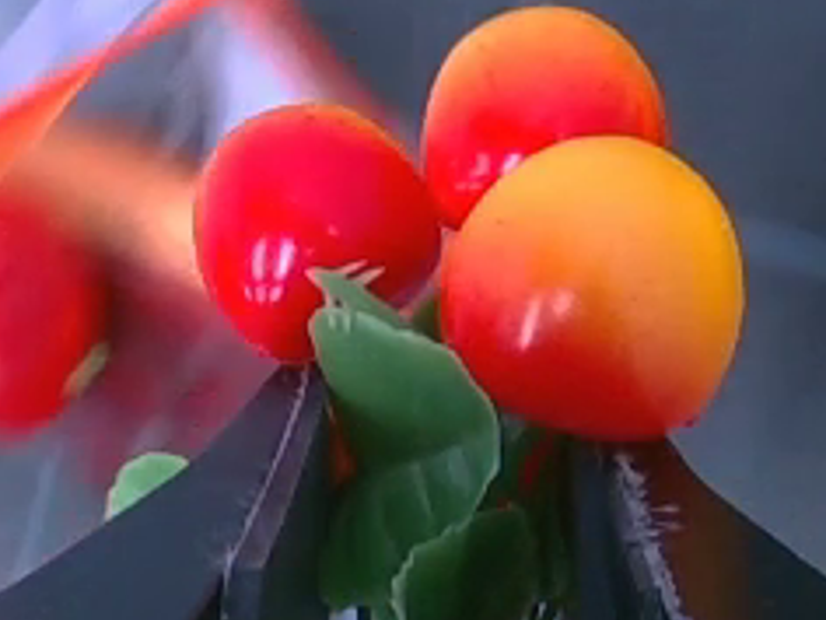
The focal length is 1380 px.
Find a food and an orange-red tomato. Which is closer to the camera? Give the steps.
Food: pixel (309, 187), depth ≈ 13.1 cm
Orange-red tomato: pixel (589, 281), depth ≈ 10.9 cm
Compare the depths: 10.9 < 13.1
Closer to the camera: orange-red tomato
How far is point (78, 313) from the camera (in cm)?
32.1
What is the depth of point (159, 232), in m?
0.325
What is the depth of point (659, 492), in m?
0.102
